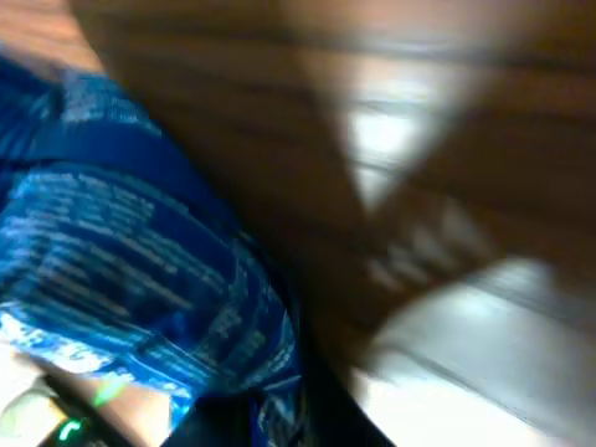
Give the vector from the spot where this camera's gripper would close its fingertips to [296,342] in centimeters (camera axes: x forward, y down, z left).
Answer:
(-2.0, -1.2, -0.8)

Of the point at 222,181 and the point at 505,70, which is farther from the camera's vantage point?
the point at 222,181

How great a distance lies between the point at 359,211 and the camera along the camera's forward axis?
0.212 ft

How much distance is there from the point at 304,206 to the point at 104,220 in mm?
34

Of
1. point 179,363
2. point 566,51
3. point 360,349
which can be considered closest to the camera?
point 566,51

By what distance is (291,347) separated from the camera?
74 millimetres

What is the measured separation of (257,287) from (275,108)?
0.104 ft

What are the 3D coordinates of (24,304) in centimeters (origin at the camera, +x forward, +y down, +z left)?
(5.6, 1.2, 4.0)

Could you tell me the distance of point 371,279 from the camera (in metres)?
0.07

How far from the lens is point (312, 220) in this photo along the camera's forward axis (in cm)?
7.1

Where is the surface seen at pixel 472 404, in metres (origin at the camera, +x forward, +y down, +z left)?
(0.078, 0.034, -0.033)

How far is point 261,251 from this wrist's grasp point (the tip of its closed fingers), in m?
0.03

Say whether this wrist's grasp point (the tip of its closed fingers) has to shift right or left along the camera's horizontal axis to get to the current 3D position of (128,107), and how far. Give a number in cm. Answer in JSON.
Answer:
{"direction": "left", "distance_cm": 2.5}

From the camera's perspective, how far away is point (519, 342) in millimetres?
64

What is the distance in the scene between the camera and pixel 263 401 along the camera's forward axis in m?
0.07

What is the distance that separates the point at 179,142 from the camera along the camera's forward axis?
0.251 ft

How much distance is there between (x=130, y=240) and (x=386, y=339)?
51 mm

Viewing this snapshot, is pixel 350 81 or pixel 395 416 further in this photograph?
pixel 395 416

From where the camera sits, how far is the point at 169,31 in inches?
2.41

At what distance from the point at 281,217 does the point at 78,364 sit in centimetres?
4.1

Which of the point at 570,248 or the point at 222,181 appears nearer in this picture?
the point at 570,248

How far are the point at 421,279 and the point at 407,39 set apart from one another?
3.7cm

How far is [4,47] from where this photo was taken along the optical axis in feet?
0.28

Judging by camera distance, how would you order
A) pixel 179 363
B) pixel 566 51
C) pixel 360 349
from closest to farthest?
pixel 566 51 < pixel 179 363 < pixel 360 349

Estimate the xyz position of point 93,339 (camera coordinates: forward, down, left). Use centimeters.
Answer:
(5.9, 1.8, 3.1)
